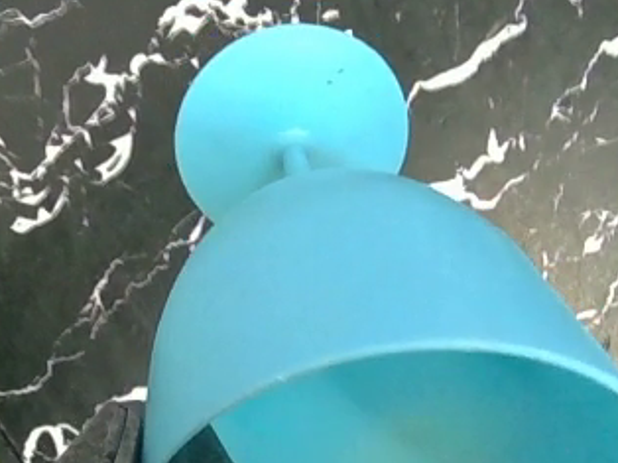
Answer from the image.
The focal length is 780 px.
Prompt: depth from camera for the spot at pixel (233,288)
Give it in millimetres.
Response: about 132 mm

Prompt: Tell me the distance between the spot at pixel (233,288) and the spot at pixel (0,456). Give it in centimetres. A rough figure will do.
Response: about 31 cm

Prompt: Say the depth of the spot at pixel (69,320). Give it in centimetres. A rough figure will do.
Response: about 38 cm

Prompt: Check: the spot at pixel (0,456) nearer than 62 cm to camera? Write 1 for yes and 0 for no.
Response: 1

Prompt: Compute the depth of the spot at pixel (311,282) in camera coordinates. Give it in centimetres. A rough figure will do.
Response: about 12 cm

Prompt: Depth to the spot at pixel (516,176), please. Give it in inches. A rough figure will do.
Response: about 14 in

